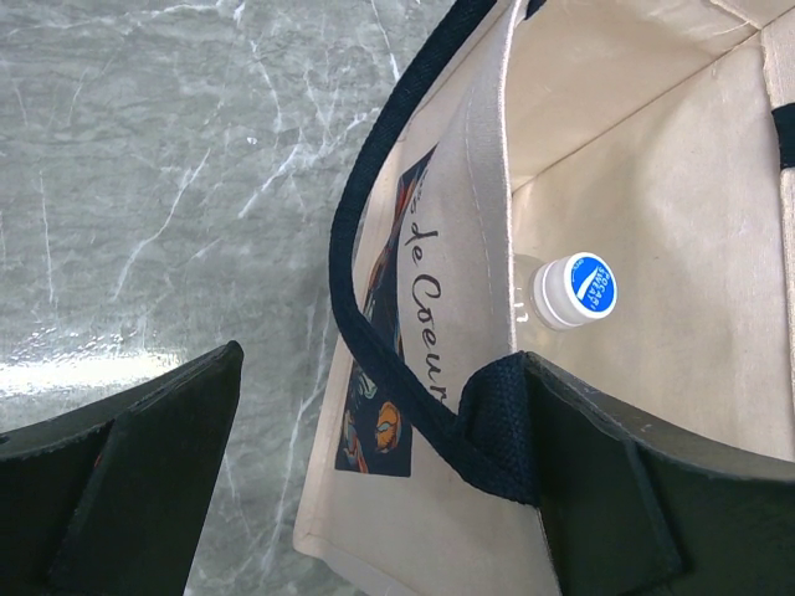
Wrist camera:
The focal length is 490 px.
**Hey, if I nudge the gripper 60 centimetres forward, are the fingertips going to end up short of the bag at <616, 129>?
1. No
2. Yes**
1. No

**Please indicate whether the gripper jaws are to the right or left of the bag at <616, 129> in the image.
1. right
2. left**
2. left

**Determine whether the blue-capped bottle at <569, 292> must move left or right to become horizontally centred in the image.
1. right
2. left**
2. left

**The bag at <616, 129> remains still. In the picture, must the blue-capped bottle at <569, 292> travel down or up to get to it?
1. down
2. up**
2. up

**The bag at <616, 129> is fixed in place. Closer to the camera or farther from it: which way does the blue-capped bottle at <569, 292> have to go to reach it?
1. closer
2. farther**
2. farther

